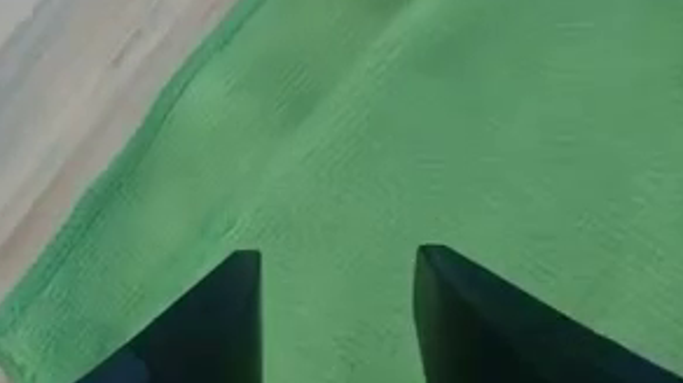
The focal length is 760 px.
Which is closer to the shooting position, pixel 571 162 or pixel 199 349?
pixel 199 349

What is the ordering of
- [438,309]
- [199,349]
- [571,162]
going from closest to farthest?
[199,349] → [438,309] → [571,162]

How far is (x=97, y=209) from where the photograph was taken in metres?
0.170

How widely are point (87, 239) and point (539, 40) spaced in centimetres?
11.0

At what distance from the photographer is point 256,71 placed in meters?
0.172

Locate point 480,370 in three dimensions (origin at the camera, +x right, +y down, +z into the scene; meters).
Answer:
(0.015, 0.019, 0.084)

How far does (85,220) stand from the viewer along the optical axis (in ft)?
0.557

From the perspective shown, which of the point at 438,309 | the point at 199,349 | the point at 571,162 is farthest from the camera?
the point at 571,162

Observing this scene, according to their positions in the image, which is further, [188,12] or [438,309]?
[188,12]

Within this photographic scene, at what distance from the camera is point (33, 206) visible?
0.171 metres

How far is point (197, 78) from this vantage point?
0.568 feet

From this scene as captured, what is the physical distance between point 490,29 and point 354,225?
0.053 m

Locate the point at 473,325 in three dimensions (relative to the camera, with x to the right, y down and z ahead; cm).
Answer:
(1.4, 1.4, 8.4)

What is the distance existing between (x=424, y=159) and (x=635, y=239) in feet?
0.145

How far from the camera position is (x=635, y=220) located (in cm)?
15.8

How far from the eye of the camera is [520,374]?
7.4cm

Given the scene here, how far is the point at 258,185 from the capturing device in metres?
0.167

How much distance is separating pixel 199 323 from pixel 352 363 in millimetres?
82

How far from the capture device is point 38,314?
0.548 ft

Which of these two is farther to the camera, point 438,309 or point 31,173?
point 31,173

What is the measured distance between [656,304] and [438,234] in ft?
0.143

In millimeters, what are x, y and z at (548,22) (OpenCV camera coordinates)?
(44, -37, 168)
